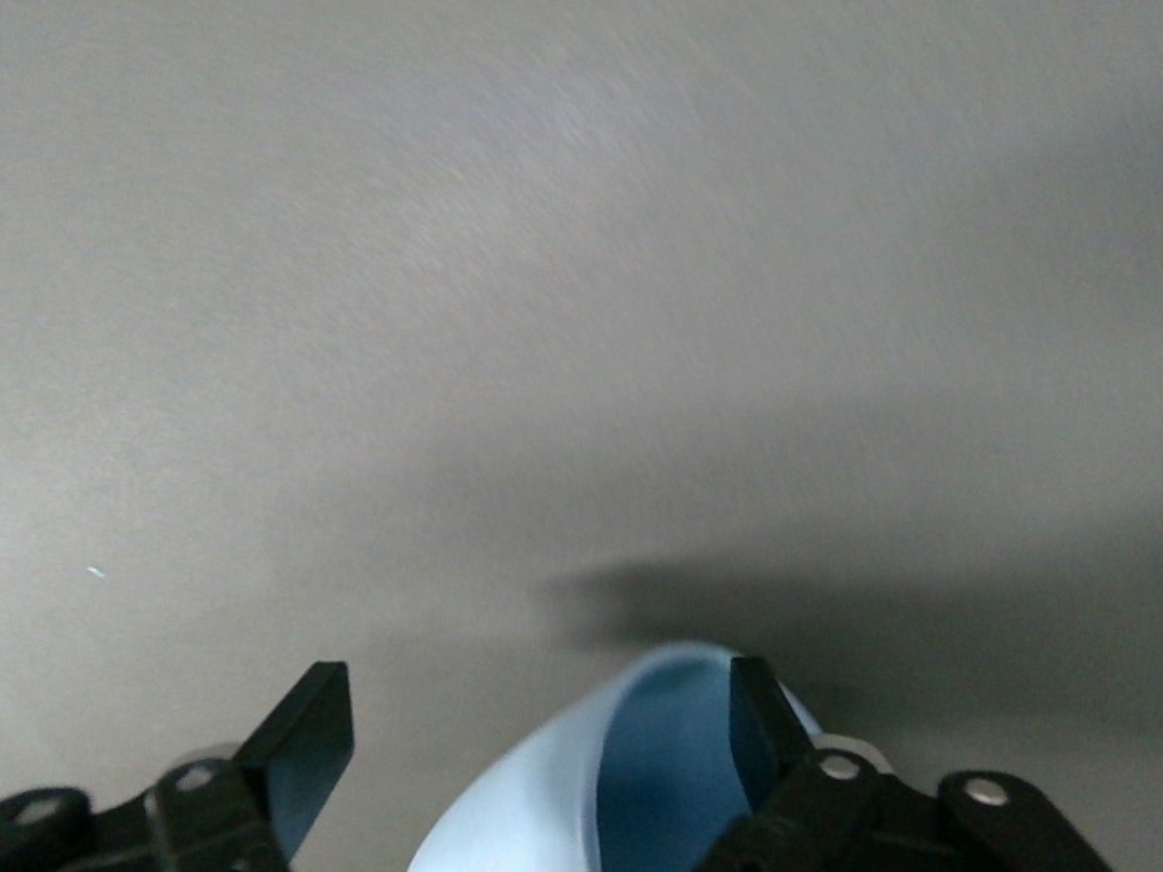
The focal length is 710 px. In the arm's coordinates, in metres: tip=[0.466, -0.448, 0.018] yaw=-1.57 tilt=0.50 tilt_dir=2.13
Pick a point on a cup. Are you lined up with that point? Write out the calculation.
Cup: at (629, 771)
Spot straight below the gripper: (542, 710)
Error right in the picture: about 0.016 m
Error up in the picture: about -0.024 m
Picture right, in the arm's axes = (cos(yaw), sin(yaw)) = (cos(-1.57), sin(-1.57)) = (0.001, -1.000)
Picture up, in the arm's axes = (-sin(yaw), cos(yaw)) = (1.000, 0.001)
Move = error right * picture right + error up * picture up = 0.016 * (0.001, -1.000) + (-0.024) * (1.000, 0.001) = (-0.024, -0.016) m
New position = tip + move = (0.466, -0.448) + (-0.024, -0.016) = (0.442, -0.464) m
Length of the move = sqrt((-0.024)^2 + (-0.016)^2) = 0.029 m
Lined up (within 0.02 m)? 0.029 >= 0.02, so no
